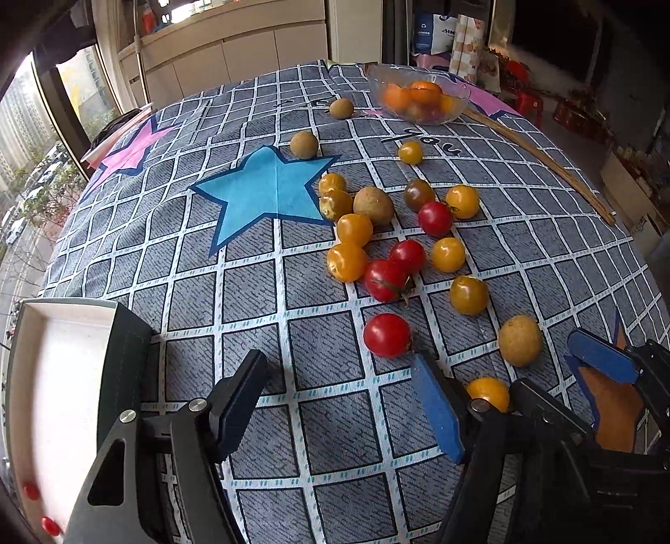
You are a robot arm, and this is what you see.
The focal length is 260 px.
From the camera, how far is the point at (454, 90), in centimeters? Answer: 23 cm.
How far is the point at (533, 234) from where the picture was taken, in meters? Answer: It's 0.16 m away.
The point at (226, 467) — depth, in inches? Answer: Approximately 4 in.
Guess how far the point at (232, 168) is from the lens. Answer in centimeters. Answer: 20 cm.
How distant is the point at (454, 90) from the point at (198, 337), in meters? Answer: It's about 0.37 m.
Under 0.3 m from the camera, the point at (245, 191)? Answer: Yes
